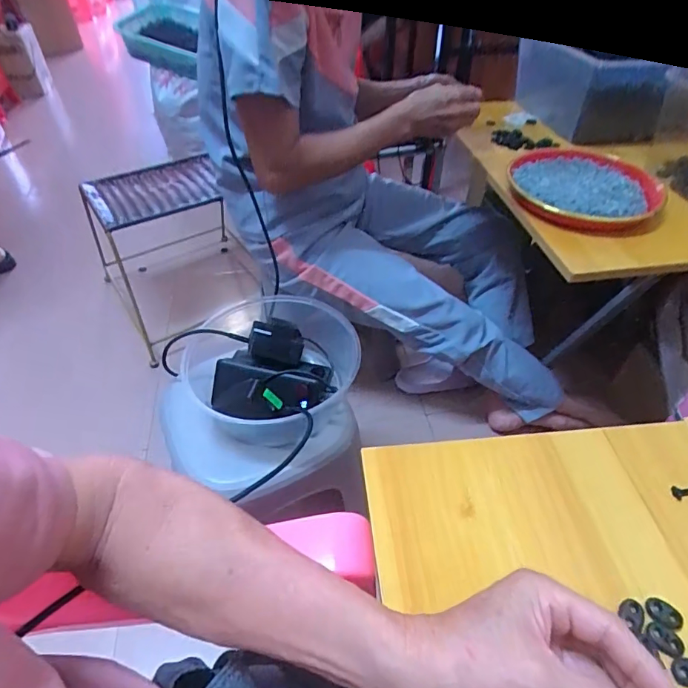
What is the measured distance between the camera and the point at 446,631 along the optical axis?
0.255 metres

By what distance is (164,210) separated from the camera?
1044mm

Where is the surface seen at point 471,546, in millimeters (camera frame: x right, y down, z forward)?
(95, 152, 354)

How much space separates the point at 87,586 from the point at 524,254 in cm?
87.5

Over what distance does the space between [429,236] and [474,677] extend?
2.816 ft

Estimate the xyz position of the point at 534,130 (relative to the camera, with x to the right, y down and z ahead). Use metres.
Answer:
(0.383, -0.431, 0.951)

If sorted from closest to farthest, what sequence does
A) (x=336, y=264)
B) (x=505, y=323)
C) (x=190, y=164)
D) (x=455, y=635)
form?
(x=455, y=635), (x=336, y=264), (x=505, y=323), (x=190, y=164)

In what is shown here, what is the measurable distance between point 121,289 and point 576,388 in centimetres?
122.1

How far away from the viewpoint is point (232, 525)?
0.310m

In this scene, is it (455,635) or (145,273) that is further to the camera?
(145,273)

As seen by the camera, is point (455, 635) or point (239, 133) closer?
point (455, 635)

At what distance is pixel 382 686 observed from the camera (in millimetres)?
255

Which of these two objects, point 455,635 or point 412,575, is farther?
point 412,575

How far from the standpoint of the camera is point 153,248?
1.422 meters

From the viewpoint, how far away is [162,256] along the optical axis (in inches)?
57.65

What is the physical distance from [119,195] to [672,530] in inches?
47.61

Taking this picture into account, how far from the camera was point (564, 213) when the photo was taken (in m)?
0.685

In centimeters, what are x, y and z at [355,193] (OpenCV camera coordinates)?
(2.1, -28.1, 88.3)

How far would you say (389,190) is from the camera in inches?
38.59

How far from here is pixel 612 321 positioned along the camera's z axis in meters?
0.939

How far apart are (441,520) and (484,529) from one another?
3.4 centimetres

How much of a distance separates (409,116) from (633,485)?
61.0 cm

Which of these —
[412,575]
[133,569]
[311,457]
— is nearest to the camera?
[133,569]
